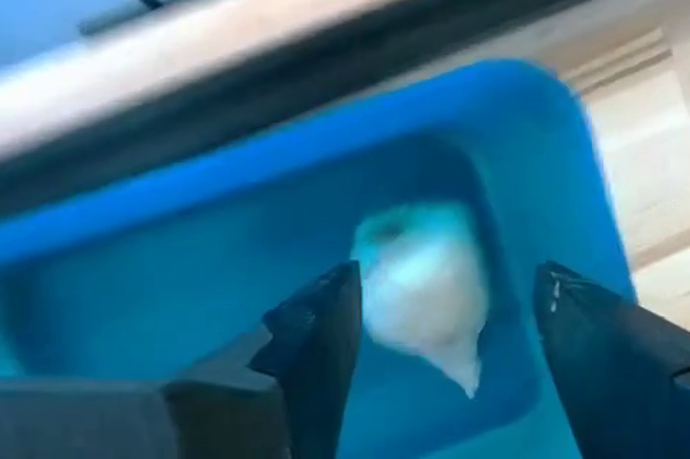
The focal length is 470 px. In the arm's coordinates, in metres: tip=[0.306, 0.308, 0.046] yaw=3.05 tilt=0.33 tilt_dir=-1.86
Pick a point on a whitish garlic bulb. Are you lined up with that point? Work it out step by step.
Whitish garlic bulb: pixel (422, 302)
Where the gripper would land: (437, 264)
Gap right in the image ≈ -0.004 m
Gap up in the image ≈ -0.011 m
Image right, in the arm's axes = (cos(yaw), sin(yaw)) = (cos(3.05), sin(3.05)) = (-0.996, 0.091)
Image up, in the arm's axes = (-sin(yaw), cos(yaw)) = (-0.091, -0.996)
Move = gap right · image right + gap up · image up = -0.004 · (-0.996, 0.091) + (-0.011) · (-0.091, -0.996) = (0.005, 0.011) m
New position = tip + move = (0.306, 0.308) + (0.005, 0.011) = (0.311, 0.319) m
Distance to move = √(0.005² + 0.011²) = 0.012 m
Lined up (within 0.02 m)? 0.012 < 0.02, so yes
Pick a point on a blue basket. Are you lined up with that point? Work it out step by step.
Blue basket: pixel (108, 285)
Where the gripper would land: (437, 264)
Gap right in the image ≈ -0.105 m
Gap up in the image ≈ -0.008 m
Image right, in the arm's axes = (cos(yaw), sin(yaw)) = (cos(3.05), sin(3.05)) = (-0.996, 0.091)
Image up, in the arm's axes = (-sin(yaw), cos(yaw)) = (-0.091, -0.996)
Move = gap right · image right + gap up · image up = -0.105 · (-0.996, 0.091) + (-0.008) · (-0.091, -0.996) = (0.105, -0.002) m
New position = tip + move = (0.306, 0.308) + (0.105, -0.002) = (0.411, 0.306) m
Distance to move = √(0.105² + (-0.002)²) = 0.105 m
Lined up (within 0.02 m)? 0.105 ≥ 0.02, so no
